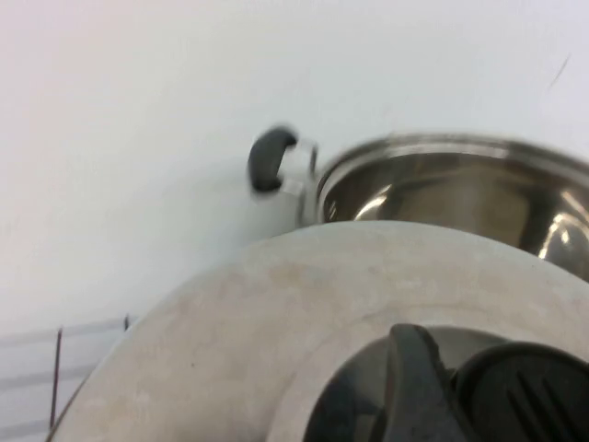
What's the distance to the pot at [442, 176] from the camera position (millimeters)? Looks like 450 millimeters.
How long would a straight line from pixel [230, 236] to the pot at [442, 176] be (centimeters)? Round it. Estimated: 18 centimeters.
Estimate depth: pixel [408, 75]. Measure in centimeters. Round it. 43 centimeters, roughly.
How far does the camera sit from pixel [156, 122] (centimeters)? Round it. About 39 centimeters.
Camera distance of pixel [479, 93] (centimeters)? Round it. Somewhere near 46 centimeters.
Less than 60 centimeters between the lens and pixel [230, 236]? Yes.
